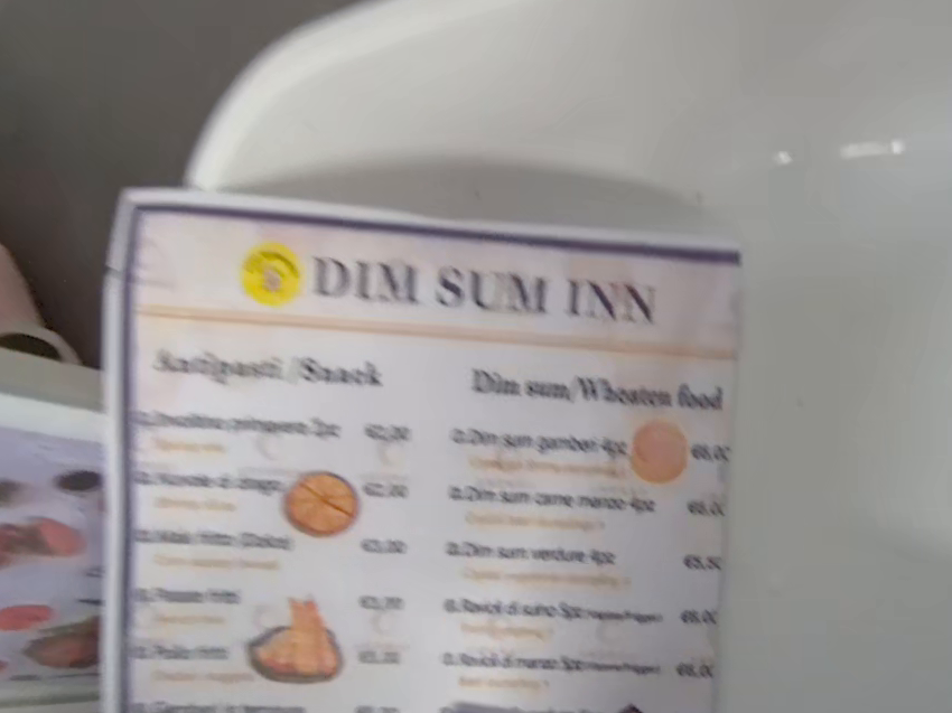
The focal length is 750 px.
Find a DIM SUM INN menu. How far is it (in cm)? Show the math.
Location: (419, 450)
Endpoints: (121, 634), (714, 640)
Apparent span = sqrt((714 - 121)**2 + (640 - 634)**2) = 593 px
Physical span ~ 13.7 cm
Depth = focal length * physical span / apparent span = 750 * 13.7 / 593 = 17.3 cm
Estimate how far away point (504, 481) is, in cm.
17.3
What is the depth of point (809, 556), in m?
0.173
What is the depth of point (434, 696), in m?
0.179
